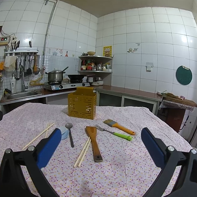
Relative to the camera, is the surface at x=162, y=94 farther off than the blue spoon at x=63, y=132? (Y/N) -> Y
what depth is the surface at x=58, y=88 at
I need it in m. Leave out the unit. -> 1.206
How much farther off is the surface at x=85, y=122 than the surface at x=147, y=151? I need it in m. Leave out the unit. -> 0.218
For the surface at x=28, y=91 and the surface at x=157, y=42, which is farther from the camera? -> surface at x=157, y=42
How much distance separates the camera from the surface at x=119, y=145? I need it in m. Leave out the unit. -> 0.315
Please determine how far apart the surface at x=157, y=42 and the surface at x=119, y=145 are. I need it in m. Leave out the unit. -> 1.902
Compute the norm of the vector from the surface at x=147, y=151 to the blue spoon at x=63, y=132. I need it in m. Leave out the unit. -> 0.329
